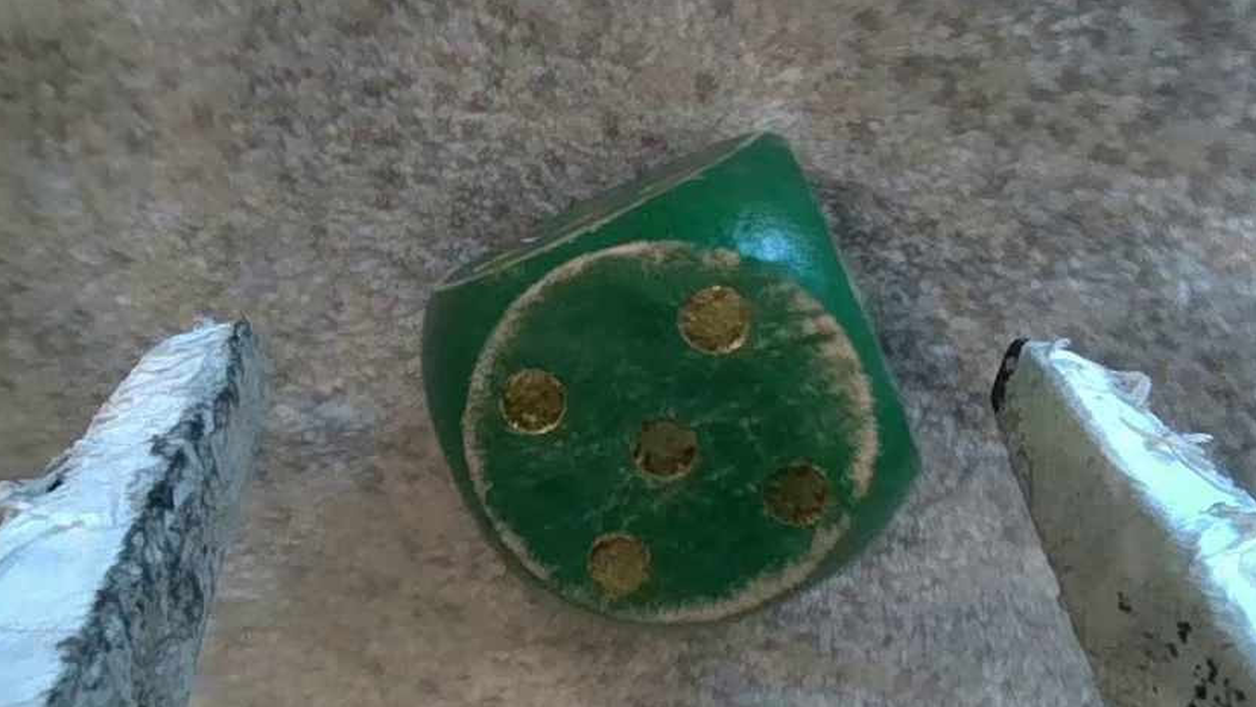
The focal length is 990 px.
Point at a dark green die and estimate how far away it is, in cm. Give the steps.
Pixel: (666, 389)
Opposite edges: (464, 495), (867, 319)
Size in pixels = √((867 − 464)² + (495 − 319)²) = 440 px
Real size ≈ 5.0 cm
Distance = focal length × real size / size in pixels = 990 × 5.0 / 440 = 11.2 cm
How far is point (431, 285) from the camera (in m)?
0.163
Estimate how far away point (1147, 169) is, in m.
0.141
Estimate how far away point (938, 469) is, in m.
0.160
